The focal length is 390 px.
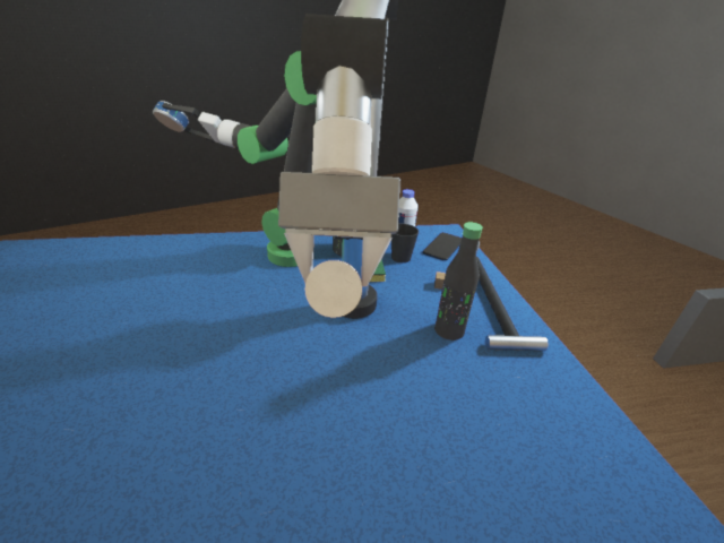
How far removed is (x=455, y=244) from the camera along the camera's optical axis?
107.3cm

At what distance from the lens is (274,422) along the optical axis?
583 millimetres

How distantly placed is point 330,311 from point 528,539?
1.254 ft

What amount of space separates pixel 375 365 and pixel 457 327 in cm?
17.7

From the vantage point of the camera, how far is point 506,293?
0.902 m

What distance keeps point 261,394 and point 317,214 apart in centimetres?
36.5

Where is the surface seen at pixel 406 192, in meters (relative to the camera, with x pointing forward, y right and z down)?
(1.055, 0.121, -0.213)

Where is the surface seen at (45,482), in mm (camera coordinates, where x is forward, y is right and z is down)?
(493, -400, 267)

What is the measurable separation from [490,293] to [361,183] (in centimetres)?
56.3

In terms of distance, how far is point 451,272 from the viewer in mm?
692

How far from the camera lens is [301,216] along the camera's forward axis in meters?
0.391

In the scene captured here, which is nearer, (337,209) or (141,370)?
(337,209)

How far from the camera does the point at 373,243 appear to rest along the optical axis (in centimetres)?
39.4

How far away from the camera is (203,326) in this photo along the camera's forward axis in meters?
0.753

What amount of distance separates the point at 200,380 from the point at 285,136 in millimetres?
554

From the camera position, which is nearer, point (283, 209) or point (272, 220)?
point (283, 209)

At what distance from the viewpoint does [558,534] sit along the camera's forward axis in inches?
18.62

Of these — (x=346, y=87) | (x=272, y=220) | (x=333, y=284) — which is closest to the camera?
(x=333, y=284)

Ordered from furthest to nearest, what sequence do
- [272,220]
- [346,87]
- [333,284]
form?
[272,220] > [346,87] > [333,284]

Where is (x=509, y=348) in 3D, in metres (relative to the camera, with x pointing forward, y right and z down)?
(0.730, 0.277, 0.145)

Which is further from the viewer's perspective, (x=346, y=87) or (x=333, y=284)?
(x=346, y=87)

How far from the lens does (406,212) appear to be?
1.063m

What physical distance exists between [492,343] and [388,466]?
312mm
